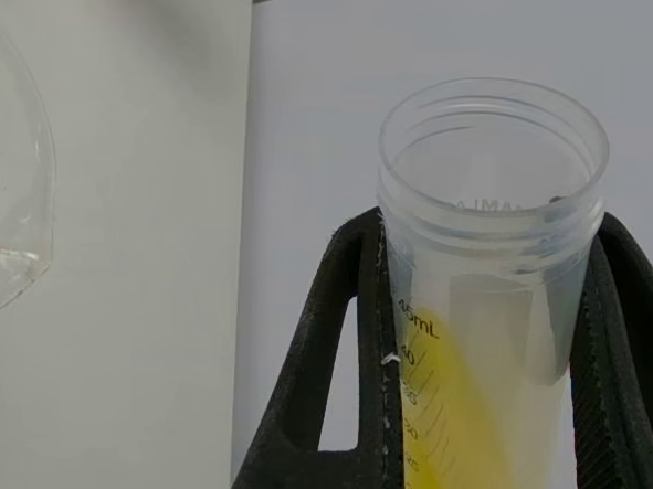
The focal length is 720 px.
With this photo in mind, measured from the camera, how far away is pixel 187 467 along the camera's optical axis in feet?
1.20

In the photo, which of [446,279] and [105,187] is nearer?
[446,279]

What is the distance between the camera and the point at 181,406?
1.205ft

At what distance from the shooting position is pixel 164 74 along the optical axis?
385 millimetres

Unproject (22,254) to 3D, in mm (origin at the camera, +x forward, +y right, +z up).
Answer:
(294, -116, -4)

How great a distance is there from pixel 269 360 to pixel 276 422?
0.33 metres

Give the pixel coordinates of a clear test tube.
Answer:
[478,352]

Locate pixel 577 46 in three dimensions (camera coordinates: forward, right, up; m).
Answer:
(0.366, 0.132, 0.104)

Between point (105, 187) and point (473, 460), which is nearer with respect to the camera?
point (473, 460)

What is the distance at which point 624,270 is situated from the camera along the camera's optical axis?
0.11 m

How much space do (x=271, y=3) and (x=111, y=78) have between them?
154mm

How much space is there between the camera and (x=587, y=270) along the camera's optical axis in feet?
0.36

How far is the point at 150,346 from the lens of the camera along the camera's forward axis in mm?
353

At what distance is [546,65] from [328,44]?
5.32 inches

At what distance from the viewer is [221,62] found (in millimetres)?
431

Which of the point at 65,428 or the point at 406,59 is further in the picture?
the point at 406,59

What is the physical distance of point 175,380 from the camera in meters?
0.36

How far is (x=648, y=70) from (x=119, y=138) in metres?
0.26
